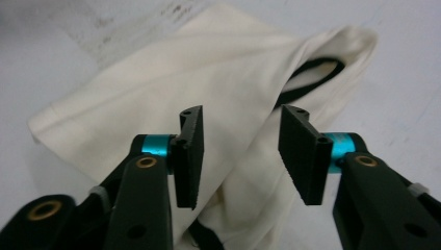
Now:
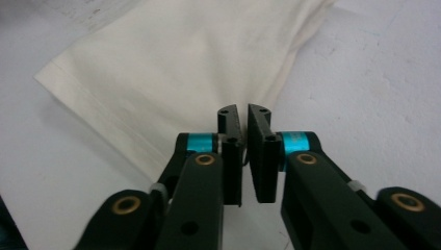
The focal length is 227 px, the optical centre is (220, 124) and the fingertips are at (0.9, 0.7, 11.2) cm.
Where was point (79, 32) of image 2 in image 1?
[86, 63]
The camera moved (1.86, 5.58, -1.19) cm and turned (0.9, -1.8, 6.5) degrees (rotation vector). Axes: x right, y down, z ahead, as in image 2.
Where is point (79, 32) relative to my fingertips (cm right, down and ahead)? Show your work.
Same point in image 1: (86, 63)
Lens distortion: small
Corrected for the turn = (86, 63) rotated by (-0.9, 1.8, -6.5) degrees = (90, 83)
Disparity in y = 83 - 32 = 51 px
Pixels from centre = 83 - 124 = -41 px
Depth = (focal length × move down - pixels from centre × move ahead) / disparity = (227 × 5.58 - (-41) × (-1.19)) / 51 = (1266.66 - 48.79) / 51 = 1217.87 / 51 = 23.9 cm
Right of the camera ≈ -15.0 cm
Down from the camera ≈ -9.8 cm
From the fingertips = (right, down, depth) - fingertips = (-15.0, -9.8, 23.9) - (0.9, 0.7, 11.2) = (-15.9, -10.5, 12.7) cm
Between the fingers? no
